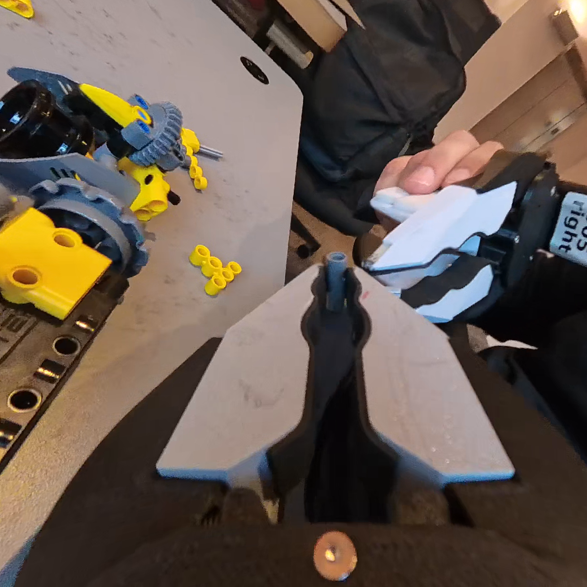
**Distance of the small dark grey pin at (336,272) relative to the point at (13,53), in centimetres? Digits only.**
19.0

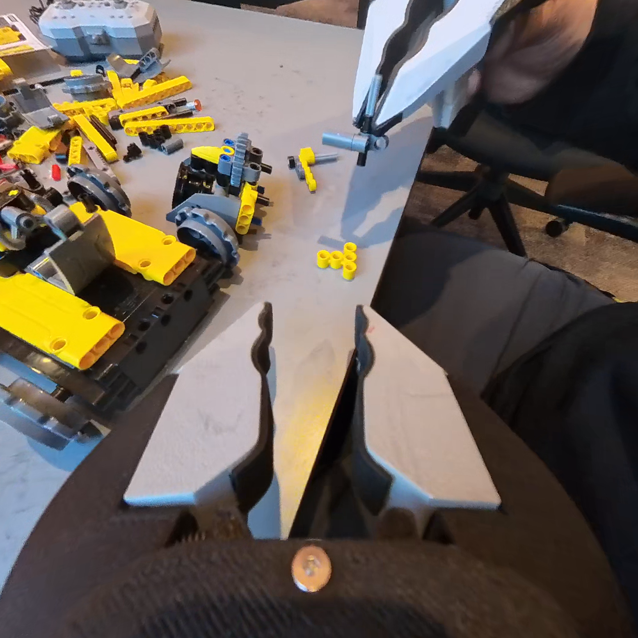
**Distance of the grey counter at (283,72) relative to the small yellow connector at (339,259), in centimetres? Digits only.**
27.3

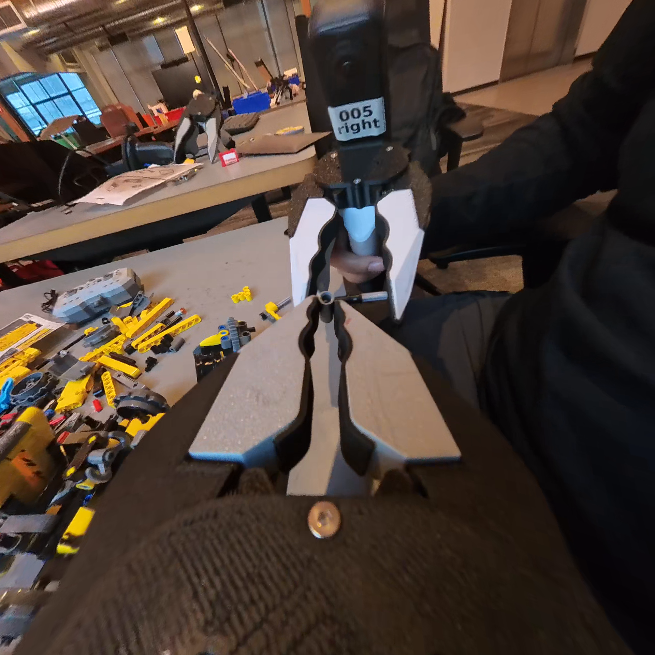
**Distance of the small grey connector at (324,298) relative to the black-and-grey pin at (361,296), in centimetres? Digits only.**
2.6

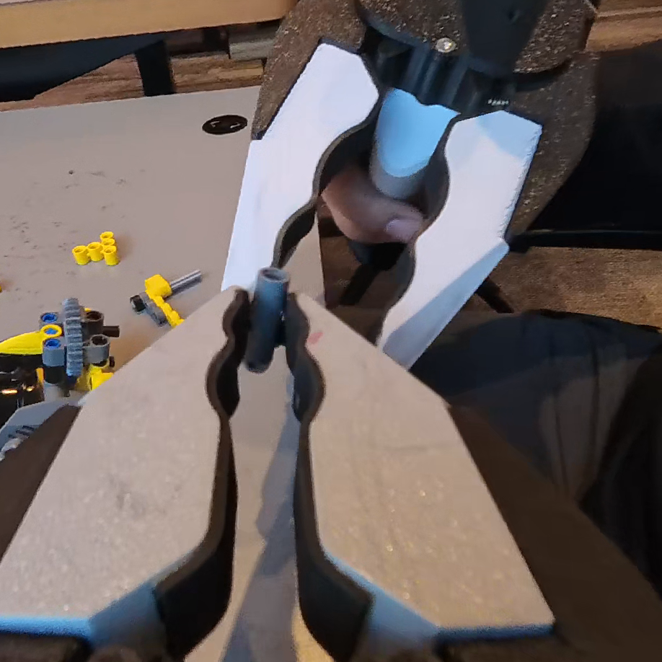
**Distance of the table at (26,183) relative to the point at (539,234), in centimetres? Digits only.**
34.6

